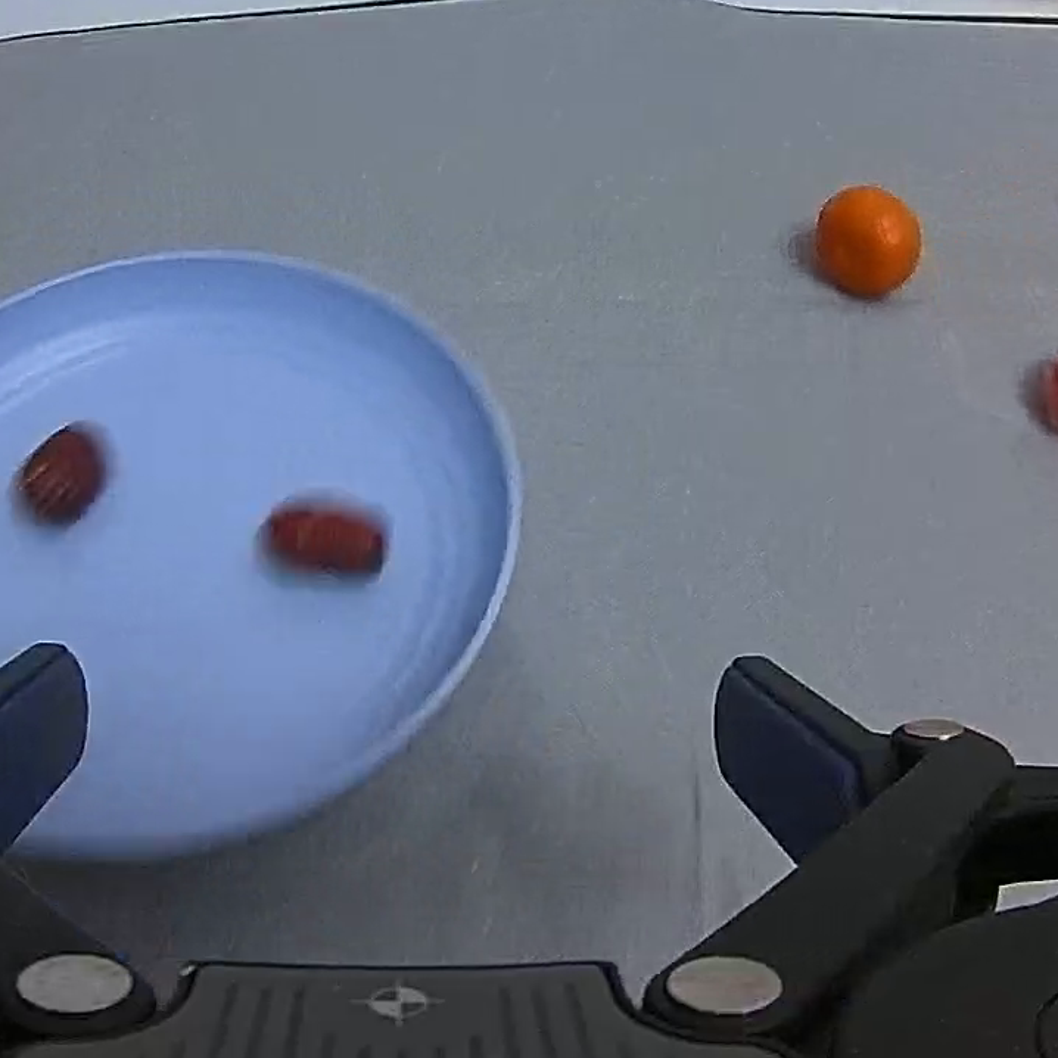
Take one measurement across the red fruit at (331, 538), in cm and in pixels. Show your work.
Actual size ≈ 3.3 cm
Edges: (262, 531), (386, 545)
Size in the image = √((386 - 262)² + (545 - 531)²) = 125 px
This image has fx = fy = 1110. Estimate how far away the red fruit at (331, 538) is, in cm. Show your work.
Distance = focal length × actual size / size in the image = 1110 × 3.3 / 125 = 29.3 cm
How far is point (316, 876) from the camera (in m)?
0.235
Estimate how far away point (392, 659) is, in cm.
26.7
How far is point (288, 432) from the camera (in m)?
0.320
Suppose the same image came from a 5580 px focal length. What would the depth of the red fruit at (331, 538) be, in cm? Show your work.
Distance = focal length × actual size / size in the image = 5580 × 3.3 / 125 = 147.3 cm
